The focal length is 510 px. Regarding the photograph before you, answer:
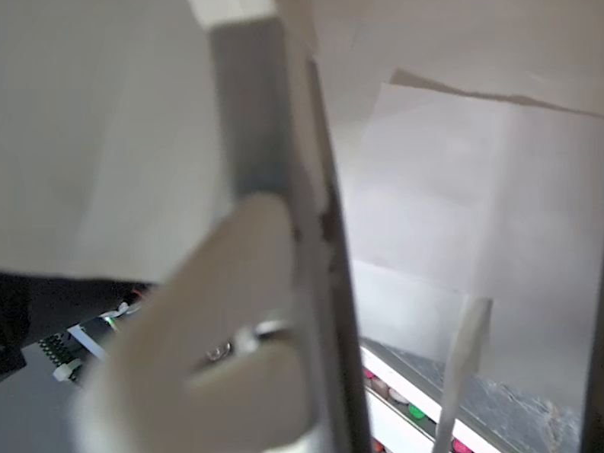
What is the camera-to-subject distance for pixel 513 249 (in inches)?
7.98

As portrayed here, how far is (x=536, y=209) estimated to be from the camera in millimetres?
192

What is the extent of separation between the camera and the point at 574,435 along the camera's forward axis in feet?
0.674

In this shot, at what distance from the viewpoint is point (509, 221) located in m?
0.201

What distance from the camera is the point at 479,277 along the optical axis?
216mm

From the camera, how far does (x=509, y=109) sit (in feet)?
0.620

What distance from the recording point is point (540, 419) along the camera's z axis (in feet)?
0.701

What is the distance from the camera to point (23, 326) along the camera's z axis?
0.790 ft

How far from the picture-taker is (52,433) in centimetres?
44.9
